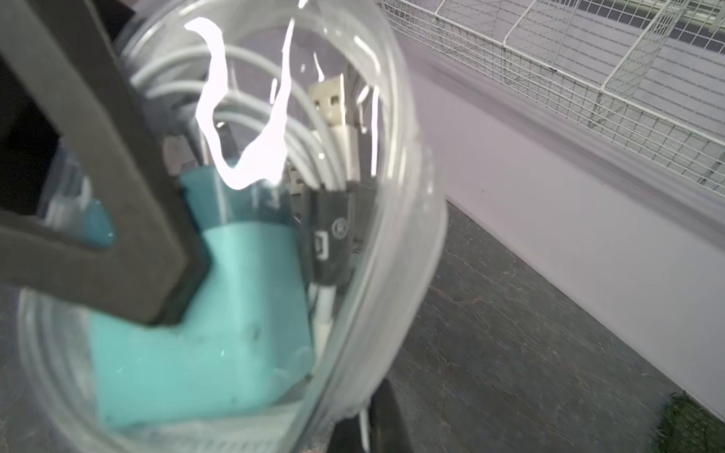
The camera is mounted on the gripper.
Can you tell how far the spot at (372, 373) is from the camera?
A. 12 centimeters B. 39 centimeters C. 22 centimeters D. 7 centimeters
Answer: D.
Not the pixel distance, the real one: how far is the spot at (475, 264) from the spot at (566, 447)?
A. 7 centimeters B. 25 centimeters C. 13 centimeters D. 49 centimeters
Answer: B.
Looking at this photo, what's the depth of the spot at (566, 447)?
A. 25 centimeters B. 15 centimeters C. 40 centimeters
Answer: C.
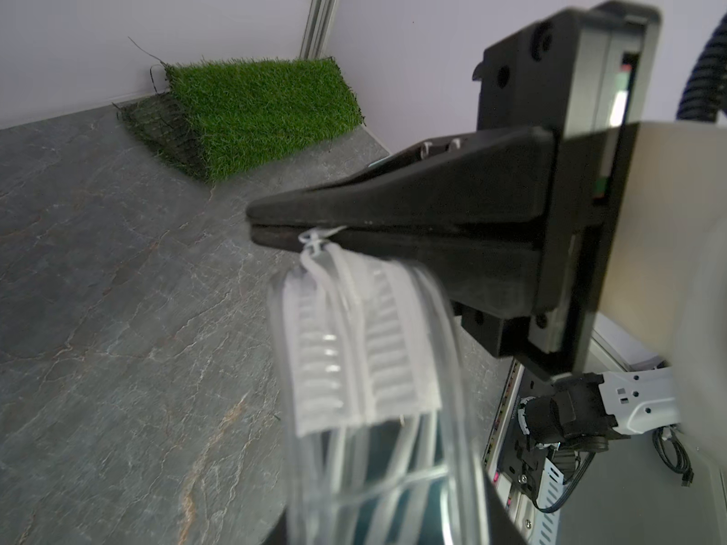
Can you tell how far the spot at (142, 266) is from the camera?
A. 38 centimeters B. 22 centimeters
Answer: A.
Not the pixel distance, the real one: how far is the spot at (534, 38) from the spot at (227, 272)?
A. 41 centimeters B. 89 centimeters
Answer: A.
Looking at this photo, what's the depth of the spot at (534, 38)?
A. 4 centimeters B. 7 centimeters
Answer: B.
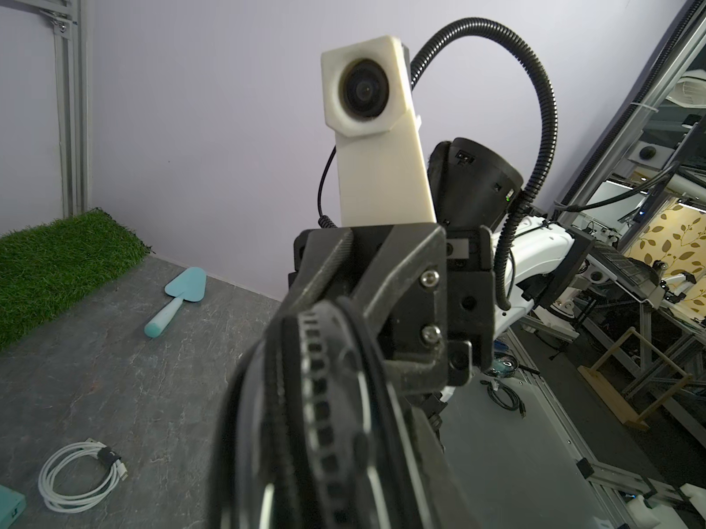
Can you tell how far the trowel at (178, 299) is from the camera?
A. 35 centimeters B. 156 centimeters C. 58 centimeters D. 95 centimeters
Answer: C.
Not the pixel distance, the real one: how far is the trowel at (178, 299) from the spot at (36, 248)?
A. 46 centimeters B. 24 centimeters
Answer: B.
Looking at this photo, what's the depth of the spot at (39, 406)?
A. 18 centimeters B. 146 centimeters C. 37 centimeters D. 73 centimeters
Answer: C.
